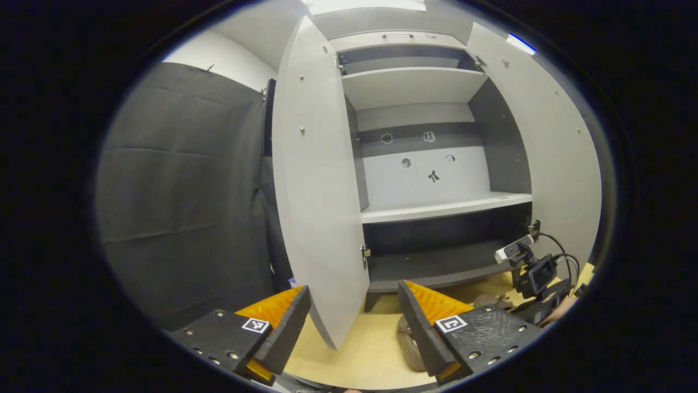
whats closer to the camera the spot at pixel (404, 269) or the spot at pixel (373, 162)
the spot at pixel (404, 269)
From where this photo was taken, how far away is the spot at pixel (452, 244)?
Roughly 58.5 cm from the viewpoint.
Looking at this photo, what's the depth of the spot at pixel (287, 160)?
I'd say 15.4 cm.
